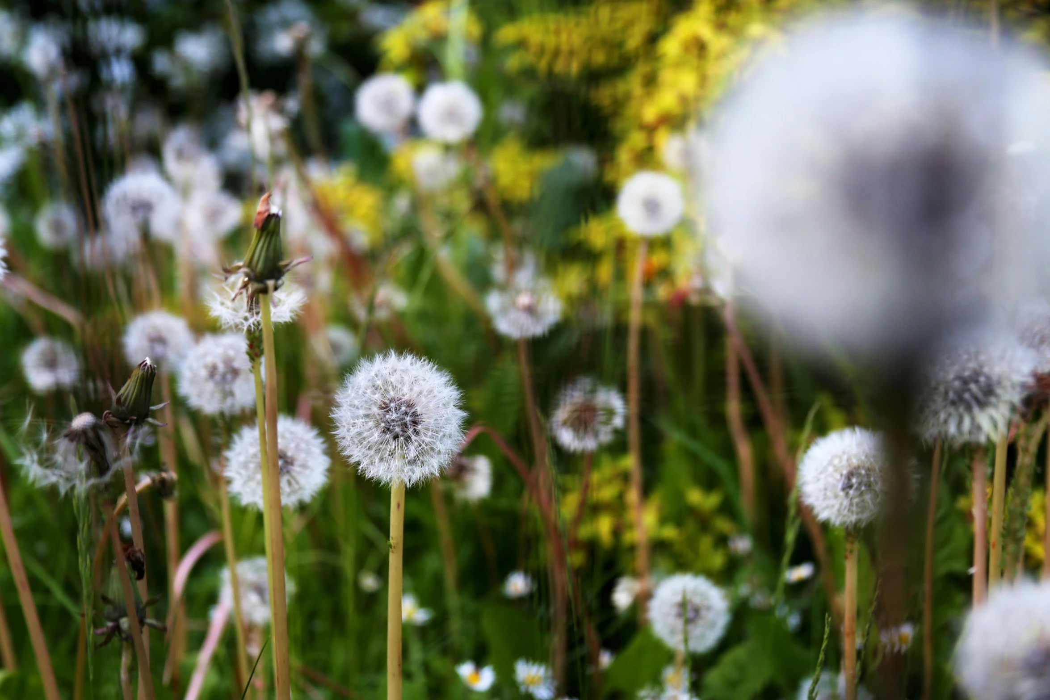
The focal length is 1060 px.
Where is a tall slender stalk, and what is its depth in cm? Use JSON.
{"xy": [636, 427], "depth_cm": 57.6}
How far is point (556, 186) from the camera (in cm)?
81.0
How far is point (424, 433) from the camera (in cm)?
34.2
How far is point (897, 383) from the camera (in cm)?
26.7
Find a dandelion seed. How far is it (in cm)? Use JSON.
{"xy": [398, 419], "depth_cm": 34.2}
